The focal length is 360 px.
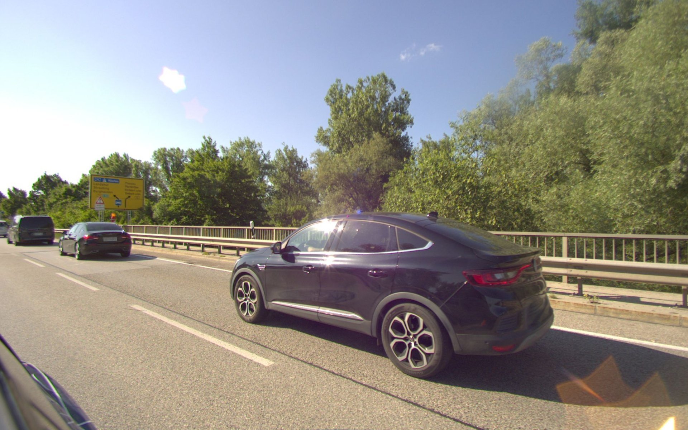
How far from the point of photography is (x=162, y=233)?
802 inches

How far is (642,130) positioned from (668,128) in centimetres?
142

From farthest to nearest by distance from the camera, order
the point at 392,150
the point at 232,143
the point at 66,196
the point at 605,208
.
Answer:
the point at 232,143, the point at 66,196, the point at 392,150, the point at 605,208

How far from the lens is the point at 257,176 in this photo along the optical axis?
3540cm

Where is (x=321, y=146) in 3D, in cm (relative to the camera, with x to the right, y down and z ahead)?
(-227, -897, 4874)

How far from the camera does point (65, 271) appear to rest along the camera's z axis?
1067 cm

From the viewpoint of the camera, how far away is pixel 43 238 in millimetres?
22338

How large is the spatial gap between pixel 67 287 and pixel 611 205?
14.2m

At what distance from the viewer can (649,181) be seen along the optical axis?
8.70 meters

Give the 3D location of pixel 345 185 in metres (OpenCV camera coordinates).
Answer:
(0.81, -3.14, 40.61)

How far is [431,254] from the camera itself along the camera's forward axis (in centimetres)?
331

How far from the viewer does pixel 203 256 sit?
13.8 m

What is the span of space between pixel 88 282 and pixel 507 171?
1091 centimetres

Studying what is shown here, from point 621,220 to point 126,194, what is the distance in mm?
32301

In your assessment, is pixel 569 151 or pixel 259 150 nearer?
pixel 569 151

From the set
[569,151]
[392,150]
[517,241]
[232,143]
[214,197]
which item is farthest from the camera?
[232,143]

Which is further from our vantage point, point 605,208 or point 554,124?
point 554,124

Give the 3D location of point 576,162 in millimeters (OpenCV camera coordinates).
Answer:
(9254, -1955, 13921)

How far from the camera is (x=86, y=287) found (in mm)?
7921

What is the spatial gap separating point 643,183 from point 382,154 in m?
29.9

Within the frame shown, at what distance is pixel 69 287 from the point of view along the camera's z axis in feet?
26.5

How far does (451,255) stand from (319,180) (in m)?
34.9

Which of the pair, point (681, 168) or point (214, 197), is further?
point (214, 197)
